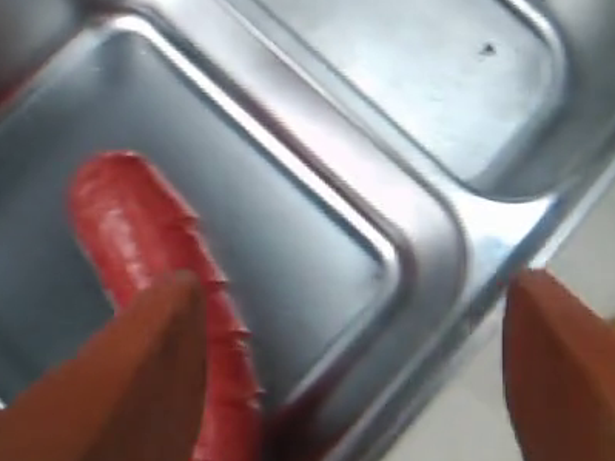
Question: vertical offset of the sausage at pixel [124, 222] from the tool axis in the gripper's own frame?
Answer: down by 0.022 metres

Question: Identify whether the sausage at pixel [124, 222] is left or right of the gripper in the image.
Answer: left

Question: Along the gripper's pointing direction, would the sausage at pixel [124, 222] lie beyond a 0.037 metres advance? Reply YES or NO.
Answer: YES

